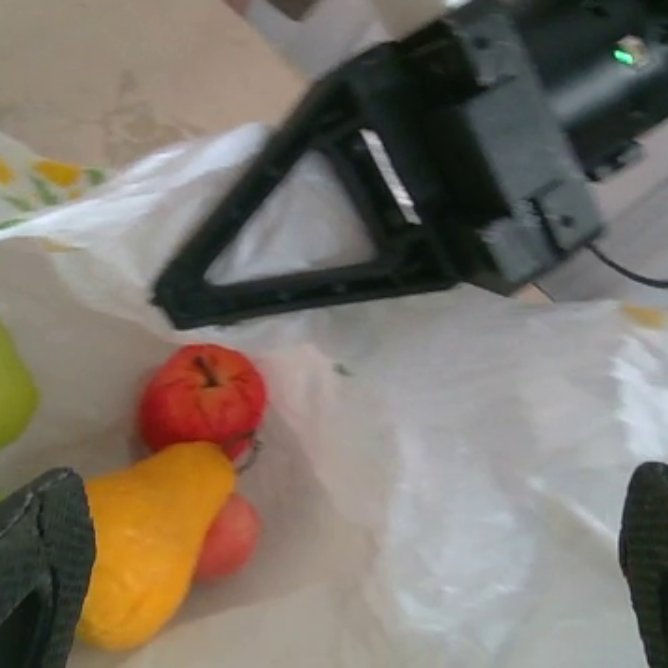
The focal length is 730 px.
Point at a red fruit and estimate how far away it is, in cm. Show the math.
Pixel: (206, 397)
Edges: (142, 393), (265, 406)
Apparent span = √((265 - 142)² + (406 - 393)²) = 124 px
True span ≈ 5.8 cm
Distance = focal length × true span / apparent span = 730 × 5.8 / 124 = 34.1 cm
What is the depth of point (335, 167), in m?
0.199
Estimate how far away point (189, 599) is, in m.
0.337
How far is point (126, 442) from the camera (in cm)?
36.1
